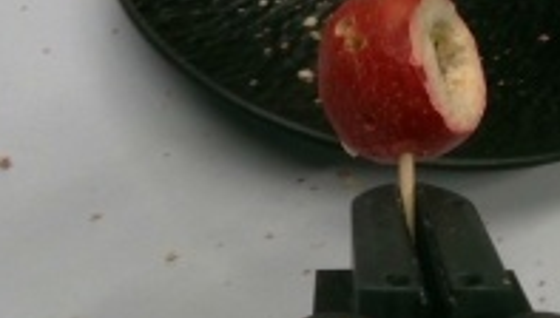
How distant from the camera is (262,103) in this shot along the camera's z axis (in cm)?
17.4

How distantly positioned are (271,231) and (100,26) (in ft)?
0.331

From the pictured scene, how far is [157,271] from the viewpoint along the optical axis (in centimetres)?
16.3

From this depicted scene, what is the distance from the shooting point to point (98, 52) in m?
0.215

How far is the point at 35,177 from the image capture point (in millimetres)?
180

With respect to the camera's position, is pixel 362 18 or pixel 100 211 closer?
pixel 362 18

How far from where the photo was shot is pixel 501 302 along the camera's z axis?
2.85 inches

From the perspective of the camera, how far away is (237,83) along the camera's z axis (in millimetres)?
179

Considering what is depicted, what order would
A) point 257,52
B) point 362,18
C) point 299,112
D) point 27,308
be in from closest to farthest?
point 362,18 → point 27,308 → point 299,112 → point 257,52

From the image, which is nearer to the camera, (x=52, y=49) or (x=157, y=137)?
(x=157, y=137)

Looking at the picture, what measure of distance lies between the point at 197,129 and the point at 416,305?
131mm

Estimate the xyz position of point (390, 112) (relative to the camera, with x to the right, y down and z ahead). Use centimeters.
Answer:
(1.5, -0.6, 8.4)

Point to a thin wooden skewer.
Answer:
(405, 177)

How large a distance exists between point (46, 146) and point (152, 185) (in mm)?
34

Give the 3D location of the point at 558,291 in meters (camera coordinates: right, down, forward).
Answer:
(0.080, 0.038, 0.167)

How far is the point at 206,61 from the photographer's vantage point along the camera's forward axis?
18.5cm

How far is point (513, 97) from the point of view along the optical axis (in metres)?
0.200

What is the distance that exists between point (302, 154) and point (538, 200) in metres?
0.076
